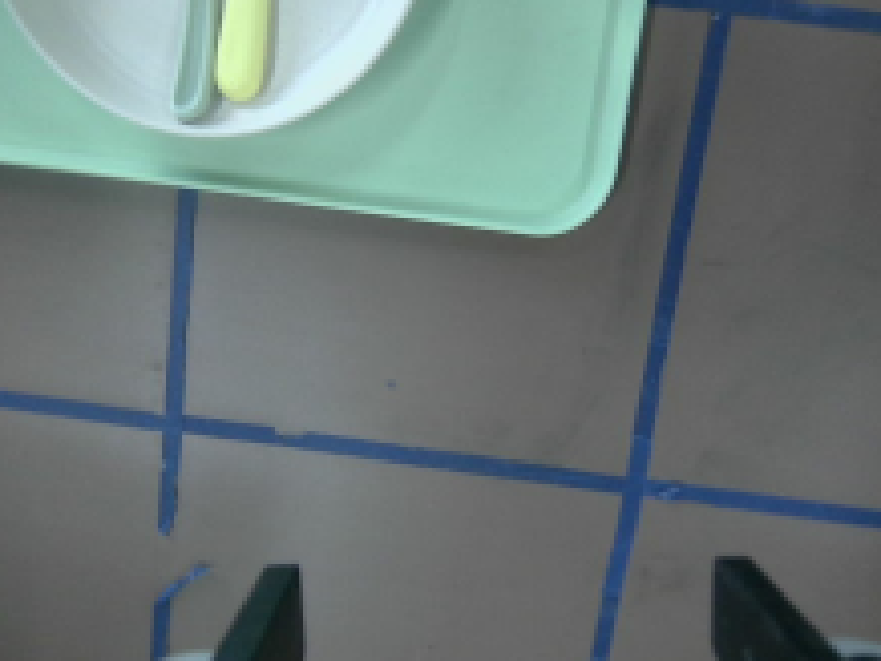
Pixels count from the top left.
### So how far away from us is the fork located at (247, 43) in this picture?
The fork located at (247, 43) sits about 30.4 centimeters away.

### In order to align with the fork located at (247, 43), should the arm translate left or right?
Going by the photo, left.

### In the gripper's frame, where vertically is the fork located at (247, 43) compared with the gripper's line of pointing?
Looks like 17.3 centimeters up.

